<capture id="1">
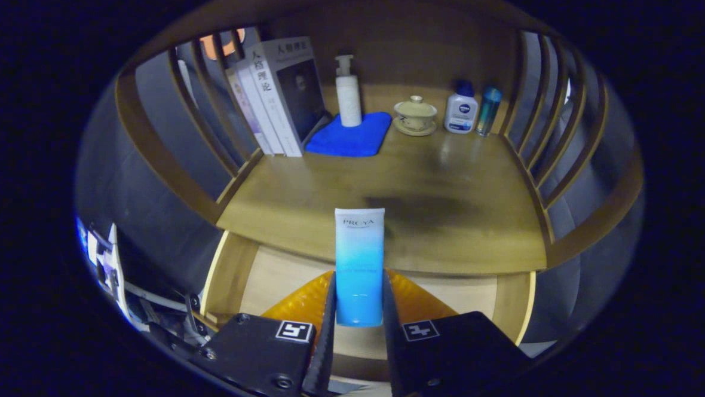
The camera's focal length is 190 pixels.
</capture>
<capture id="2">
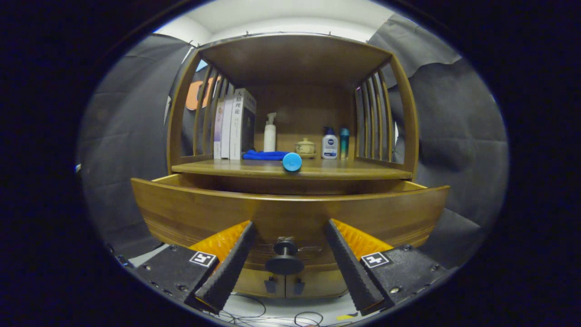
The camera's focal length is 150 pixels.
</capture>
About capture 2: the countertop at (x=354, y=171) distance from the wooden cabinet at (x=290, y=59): 0.43 m
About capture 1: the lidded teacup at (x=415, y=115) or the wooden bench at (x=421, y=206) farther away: the lidded teacup
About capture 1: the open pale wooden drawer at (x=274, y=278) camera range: 0.32 m
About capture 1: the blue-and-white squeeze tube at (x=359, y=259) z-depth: 0.12 m
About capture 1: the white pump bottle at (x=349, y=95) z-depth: 0.32 m
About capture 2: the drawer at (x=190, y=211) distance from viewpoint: 0.14 m
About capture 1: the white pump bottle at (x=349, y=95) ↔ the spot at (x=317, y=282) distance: 0.35 m
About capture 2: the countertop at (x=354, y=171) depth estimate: 0.26 m
